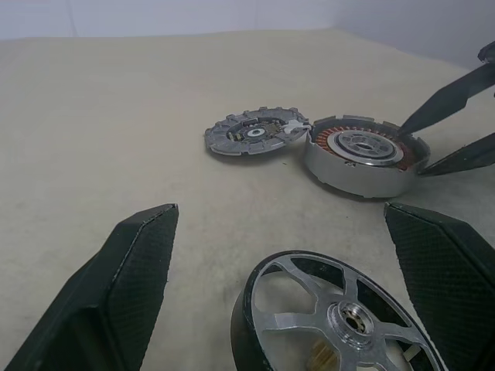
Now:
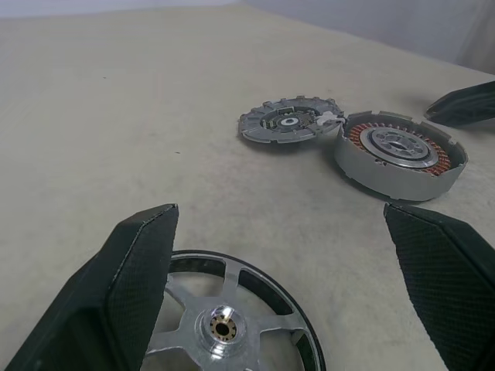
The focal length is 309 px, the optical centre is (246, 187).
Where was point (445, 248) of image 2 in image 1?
on the gripper
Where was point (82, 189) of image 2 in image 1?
[201, 186]
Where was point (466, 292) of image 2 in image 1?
on the gripper
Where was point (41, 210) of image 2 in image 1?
[170, 199]
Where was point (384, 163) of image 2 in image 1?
moved
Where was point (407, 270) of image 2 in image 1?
on the gripper
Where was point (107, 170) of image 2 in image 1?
[221, 172]
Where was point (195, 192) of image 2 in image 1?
[301, 201]
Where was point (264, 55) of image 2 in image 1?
[359, 80]
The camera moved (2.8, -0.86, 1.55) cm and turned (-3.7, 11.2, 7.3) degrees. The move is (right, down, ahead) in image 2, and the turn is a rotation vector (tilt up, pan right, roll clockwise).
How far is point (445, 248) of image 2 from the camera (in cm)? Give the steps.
Same point in image 1: it moves with the camera, so can't triangulate
Depth ≈ 7.1 cm
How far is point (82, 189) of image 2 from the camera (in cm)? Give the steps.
Same point in image 1: (201, 186)
Lens distortion: small
With the camera's turn undone = (201, 186) rotated by (3.7, -11.2, -7.3) degrees = (136, 175)
Shift in x = 136 - 82 = 54 px
Pixels from centre = 136 - 246 = -110 px
Depth = (focal length × move right - pixels from centre × move ahead) / shift = (309 × 2.8 - (-110) × 1.55) / 54 = (865.2 - (-170.5)) / 54 = 1035.7 / 54 = 19.2 cm
